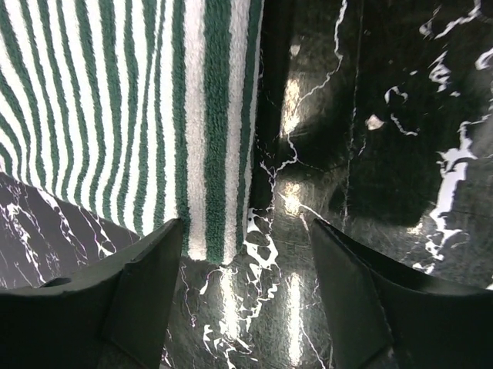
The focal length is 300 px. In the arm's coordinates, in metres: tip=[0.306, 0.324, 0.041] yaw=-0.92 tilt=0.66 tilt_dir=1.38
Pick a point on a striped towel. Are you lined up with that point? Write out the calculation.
Striped towel: pixel (129, 95)
Going straight down, the gripper lands at: (271, 202)
Error right in the picture ≈ -0.076 m
Error up in the picture ≈ 0.059 m
Picture right, in the arm's axes = (cos(yaw), sin(yaw)) = (cos(-0.92), sin(-0.92)) = (0.606, -0.796)
Picture up, in the arm's axes = (-sin(yaw), cos(yaw)) = (0.796, 0.606)
Move = error right × picture right + error up × picture up = -0.076 × (0.606, -0.796) + 0.059 × (0.796, 0.606) = (0.001, 0.096) m
New position = tip + move = (0.306, 0.324) + (0.001, 0.096) = (0.307, 0.420) m
Length of the move = √(0.001² + 0.096²) = 0.096 m
Lined up (within 0.02 m)? 0.096 ≥ 0.02, so no
